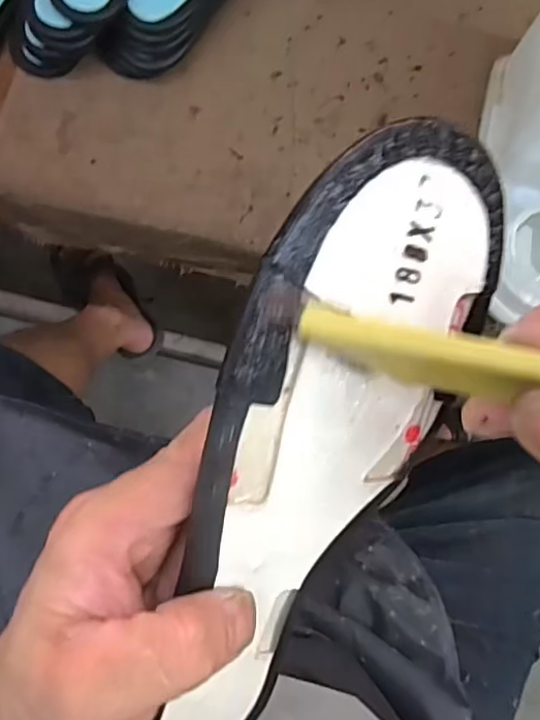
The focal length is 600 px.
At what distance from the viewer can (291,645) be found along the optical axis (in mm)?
486

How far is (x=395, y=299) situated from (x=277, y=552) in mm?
87

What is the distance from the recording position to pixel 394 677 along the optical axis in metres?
0.47

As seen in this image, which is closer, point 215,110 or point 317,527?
point 317,527

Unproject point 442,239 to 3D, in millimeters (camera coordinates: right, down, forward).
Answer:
(48, -34, 168)

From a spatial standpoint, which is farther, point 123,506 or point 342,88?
point 342,88

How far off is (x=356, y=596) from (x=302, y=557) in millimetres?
341

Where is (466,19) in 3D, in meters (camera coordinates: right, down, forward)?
(0.152, -0.265, 0.462)

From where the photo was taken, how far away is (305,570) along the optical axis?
20.4cm

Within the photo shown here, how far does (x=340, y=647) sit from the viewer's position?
0.49 metres

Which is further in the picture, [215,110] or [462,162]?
[215,110]

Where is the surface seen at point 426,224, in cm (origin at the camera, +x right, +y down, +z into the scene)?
(4.2, -3.7, 16.4)

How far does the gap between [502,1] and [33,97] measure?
369 mm

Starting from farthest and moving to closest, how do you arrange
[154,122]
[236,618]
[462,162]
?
[154,122], [236,618], [462,162]

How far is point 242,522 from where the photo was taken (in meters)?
0.17

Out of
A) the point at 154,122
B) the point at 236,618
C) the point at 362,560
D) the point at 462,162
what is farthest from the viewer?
the point at 362,560

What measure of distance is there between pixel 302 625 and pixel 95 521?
36.7cm

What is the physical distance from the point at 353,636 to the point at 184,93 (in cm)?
43.5

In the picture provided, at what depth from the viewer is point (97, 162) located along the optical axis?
0.43 meters

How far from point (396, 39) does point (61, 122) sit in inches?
10.30

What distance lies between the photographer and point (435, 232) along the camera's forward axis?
166 mm

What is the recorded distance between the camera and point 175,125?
1.423 feet

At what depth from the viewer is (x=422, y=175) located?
6.25 inches
